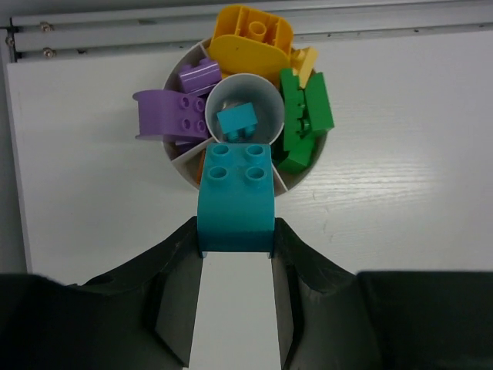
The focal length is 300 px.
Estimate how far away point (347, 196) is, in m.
0.35
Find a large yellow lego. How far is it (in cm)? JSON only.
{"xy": [252, 38], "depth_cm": 21.8}
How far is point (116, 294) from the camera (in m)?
0.05
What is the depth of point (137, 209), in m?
0.34
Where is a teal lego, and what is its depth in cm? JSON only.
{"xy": [235, 211], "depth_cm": 13.1}
